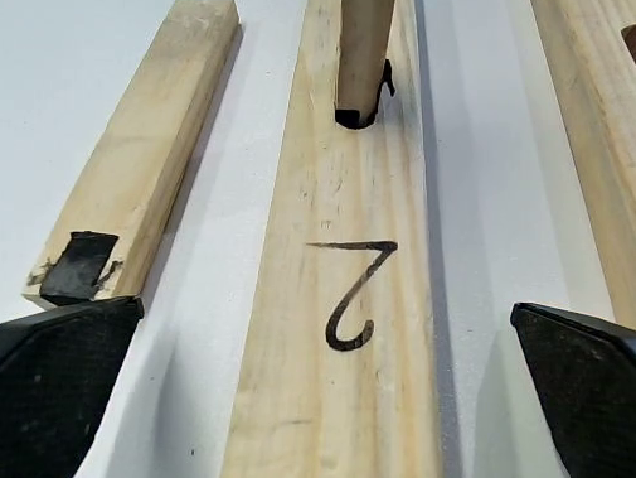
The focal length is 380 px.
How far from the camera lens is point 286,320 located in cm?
8.9

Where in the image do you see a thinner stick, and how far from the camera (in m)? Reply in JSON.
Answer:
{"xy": [141, 157], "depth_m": 0.135}

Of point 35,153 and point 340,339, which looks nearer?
point 340,339

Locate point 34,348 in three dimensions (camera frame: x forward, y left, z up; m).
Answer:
(0.066, 0.048, -0.019)

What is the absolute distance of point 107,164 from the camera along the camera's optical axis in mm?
135

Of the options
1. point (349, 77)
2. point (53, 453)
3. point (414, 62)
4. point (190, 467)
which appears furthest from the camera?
point (414, 62)

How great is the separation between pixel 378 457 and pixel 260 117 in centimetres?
13.3

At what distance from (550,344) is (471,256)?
4.4 cm

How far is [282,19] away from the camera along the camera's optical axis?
7.83 inches

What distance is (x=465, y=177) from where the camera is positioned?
0.441 ft

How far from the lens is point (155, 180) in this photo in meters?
0.127

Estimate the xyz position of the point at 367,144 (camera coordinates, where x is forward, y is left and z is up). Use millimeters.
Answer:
(117, -15, 28)

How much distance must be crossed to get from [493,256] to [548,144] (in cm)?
5.5

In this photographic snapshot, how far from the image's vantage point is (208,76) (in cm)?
16.4

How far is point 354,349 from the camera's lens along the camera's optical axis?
0.271 ft

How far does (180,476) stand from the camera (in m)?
0.089
